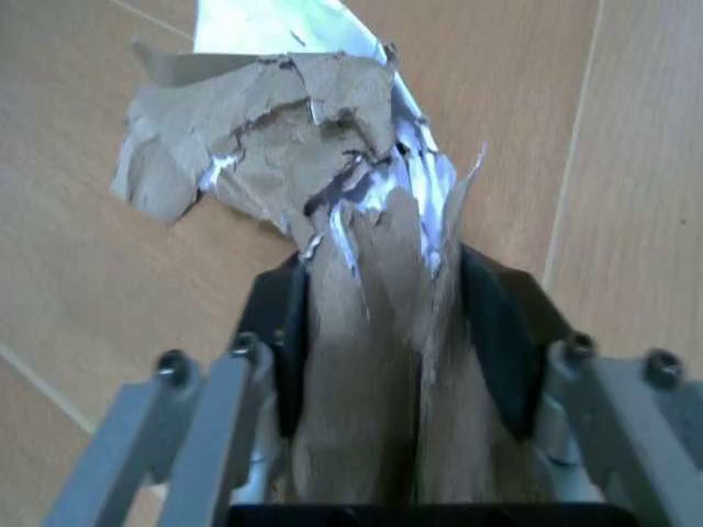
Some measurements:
Pixel (610,318) has a depth from the camera of 15.0 centimeters.
From pixel (410,410) to pixel (590,213) it is 12.1 centimeters.
Pixel (185,141) is at a depth of 15.6 centimeters.
Pixel (383,138) appears at a camera distance of 13.0 centimeters.
As far as I can tell, pixel (590,213) is 16.8 centimeters from the camera.
Between pixel (410,410) and pixel (46,277), the lens is nearest to pixel (410,410).
From the viewpoint of this photo, pixel (522,55) is 20.4 centimeters away.
